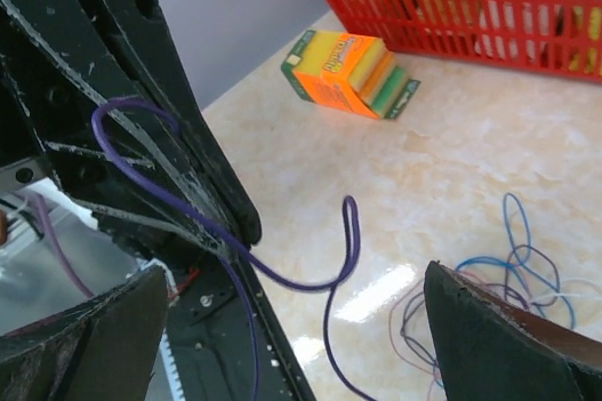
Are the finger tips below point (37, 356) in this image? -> No.
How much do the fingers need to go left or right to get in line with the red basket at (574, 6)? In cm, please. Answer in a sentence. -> It comes to 23.6 cm to the right.
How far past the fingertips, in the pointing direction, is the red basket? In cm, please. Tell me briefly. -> 30.4 cm forward.
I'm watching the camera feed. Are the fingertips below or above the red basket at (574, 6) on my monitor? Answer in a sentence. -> In the picture, the fingertips are below the red basket at (574, 6).
